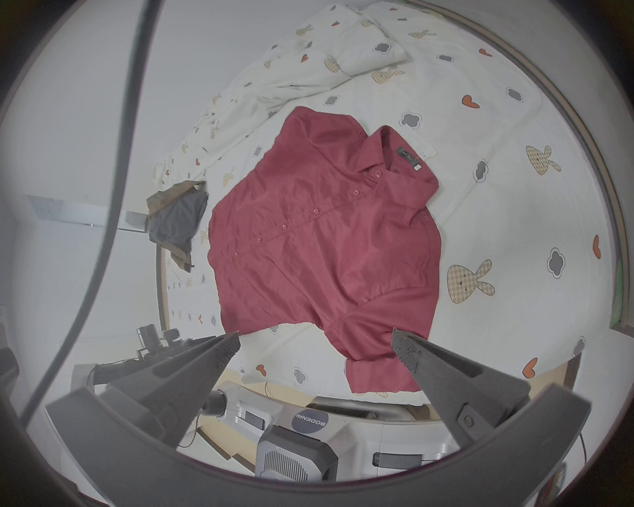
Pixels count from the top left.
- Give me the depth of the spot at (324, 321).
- 313 mm from the camera.
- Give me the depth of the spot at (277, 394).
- 392 mm from the camera.
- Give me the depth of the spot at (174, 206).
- 588 mm from the camera.
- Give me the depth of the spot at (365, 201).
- 301 mm from the camera.
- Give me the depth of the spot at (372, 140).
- 267 mm from the camera.
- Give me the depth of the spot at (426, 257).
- 242 mm from the camera.
